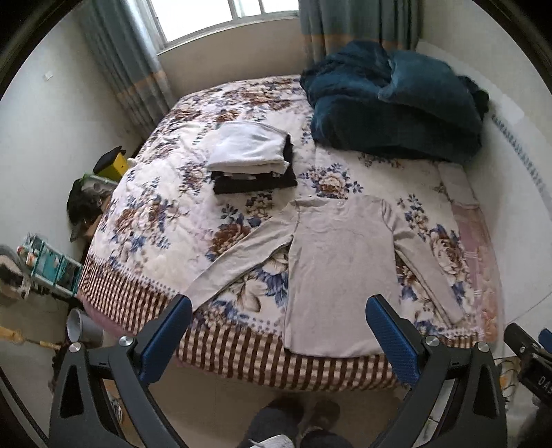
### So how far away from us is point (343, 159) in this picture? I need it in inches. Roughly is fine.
About 28 inches

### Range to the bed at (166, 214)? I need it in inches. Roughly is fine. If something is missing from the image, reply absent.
About 28 inches

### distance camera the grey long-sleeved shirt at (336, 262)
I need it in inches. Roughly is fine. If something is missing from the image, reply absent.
About 21 inches

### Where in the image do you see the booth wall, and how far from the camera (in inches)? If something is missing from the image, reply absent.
absent

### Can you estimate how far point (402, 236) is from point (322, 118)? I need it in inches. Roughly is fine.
About 21 inches

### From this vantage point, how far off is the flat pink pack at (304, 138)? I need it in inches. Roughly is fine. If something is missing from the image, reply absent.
absent

